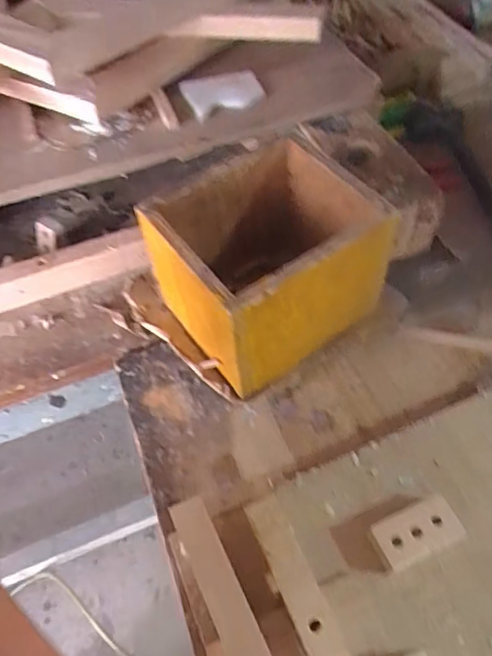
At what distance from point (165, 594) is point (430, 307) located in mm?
960

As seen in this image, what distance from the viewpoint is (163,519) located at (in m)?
0.53

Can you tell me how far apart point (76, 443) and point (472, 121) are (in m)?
1.27

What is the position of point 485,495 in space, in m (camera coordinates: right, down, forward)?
(0.231, 0.162, 0.505)

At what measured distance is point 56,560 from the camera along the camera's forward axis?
113.9cm

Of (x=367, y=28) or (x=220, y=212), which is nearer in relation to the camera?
(x=220, y=212)

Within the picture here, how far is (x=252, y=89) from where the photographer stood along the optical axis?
2.543 ft

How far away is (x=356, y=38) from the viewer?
3.503 ft

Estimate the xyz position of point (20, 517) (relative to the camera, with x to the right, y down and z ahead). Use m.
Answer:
(-0.590, 0.498, 1.371)

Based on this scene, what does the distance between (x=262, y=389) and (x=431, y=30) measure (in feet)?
2.74

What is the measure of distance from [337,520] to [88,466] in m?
1.12

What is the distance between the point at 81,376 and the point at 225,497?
0.25 m

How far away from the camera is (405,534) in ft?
1.52

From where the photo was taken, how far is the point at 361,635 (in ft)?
1.44

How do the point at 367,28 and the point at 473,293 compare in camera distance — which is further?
the point at 367,28

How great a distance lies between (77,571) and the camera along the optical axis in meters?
1.27

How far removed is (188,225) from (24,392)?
29.6cm

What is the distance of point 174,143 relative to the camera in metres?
0.72

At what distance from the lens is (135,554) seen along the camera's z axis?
4.246 feet

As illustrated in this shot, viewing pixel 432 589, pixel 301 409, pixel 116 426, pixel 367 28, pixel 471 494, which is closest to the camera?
pixel 432 589

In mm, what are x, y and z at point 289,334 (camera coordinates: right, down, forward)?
(46, 7, 552)

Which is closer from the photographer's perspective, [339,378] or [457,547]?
[457,547]

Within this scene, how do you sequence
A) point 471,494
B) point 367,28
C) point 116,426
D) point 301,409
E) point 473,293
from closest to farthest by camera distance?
point 471,494 < point 301,409 < point 473,293 < point 367,28 < point 116,426
